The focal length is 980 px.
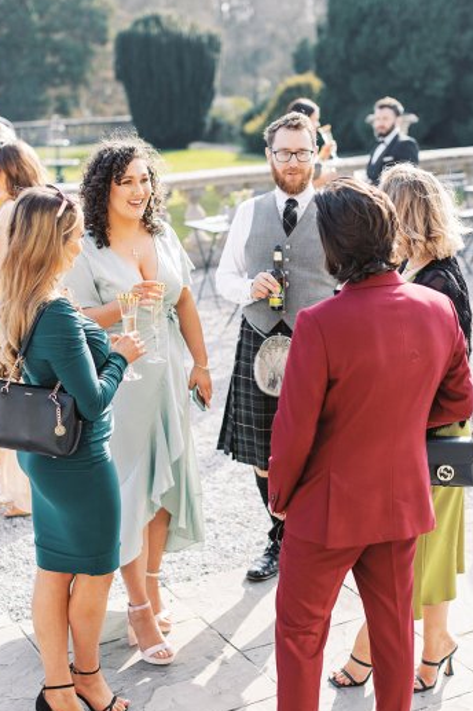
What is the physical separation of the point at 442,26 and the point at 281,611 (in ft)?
81.1

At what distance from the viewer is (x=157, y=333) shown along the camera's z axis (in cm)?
338

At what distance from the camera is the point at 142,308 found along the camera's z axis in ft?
11.2

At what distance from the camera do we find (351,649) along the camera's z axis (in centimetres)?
361

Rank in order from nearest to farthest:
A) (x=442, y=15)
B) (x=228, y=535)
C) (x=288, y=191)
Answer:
1. (x=288, y=191)
2. (x=228, y=535)
3. (x=442, y=15)

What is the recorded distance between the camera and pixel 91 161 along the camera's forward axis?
3378 millimetres

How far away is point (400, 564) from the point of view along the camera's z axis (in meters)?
2.55

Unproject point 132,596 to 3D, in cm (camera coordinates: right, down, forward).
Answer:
(-37, 86, 354)

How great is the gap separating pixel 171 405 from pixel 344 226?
4.52ft

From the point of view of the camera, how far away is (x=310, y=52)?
29.9m

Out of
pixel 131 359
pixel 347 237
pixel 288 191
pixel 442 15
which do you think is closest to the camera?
pixel 347 237

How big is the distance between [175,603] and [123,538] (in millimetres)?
662

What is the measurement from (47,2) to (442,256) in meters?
37.3

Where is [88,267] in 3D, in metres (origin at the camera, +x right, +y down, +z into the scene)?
(-0.51, -0.30, 3.38)

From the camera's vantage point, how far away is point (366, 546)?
2541mm

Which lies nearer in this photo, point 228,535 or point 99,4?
point 228,535

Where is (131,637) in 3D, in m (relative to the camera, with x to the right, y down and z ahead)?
(-0.39, 1.05, 3.68)

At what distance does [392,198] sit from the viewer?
3.10 meters

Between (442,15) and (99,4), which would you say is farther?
(99,4)

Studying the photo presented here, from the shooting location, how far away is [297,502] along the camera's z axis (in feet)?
8.20

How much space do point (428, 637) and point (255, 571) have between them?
0.99 metres

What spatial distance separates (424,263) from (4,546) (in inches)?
98.7

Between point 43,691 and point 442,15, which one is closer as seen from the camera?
point 43,691
